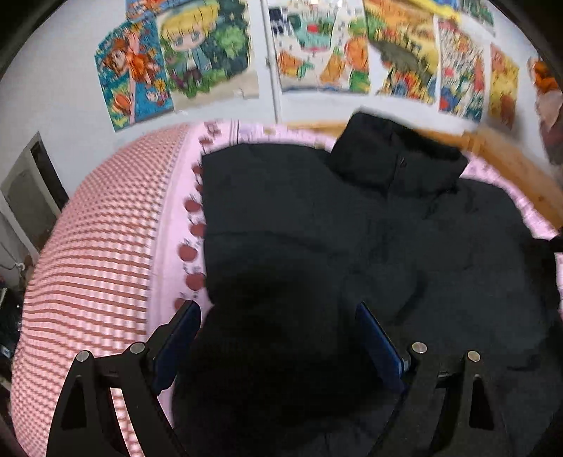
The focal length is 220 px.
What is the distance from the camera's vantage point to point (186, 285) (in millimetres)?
170

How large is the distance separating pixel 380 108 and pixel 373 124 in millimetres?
407

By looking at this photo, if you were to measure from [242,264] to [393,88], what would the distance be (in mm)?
674

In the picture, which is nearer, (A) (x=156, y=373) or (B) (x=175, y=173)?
(A) (x=156, y=373)

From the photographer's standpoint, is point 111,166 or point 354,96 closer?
point 111,166

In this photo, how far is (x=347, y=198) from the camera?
0.234 meters

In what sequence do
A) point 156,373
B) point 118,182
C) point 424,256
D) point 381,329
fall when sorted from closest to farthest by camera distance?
point 156,373 → point 381,329 → point 118,182 → point 424,256

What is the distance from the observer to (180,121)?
52.0 cm

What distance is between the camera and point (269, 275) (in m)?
0.165

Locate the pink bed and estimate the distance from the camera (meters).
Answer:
[106,246], 0.148 meters

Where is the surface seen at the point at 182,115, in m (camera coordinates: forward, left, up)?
(0.508, 0.281, 0.380)

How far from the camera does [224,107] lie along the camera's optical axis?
1.669ft

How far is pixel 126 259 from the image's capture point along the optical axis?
0.497 ft

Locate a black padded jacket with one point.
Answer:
(352, 246)

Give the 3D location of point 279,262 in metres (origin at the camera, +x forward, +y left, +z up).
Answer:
(0.171, -0.001, -0.014)

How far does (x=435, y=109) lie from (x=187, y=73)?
2.559 feet

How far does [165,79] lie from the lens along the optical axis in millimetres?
418

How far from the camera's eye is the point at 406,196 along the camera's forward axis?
265 millimetres

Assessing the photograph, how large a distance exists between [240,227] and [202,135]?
156mm
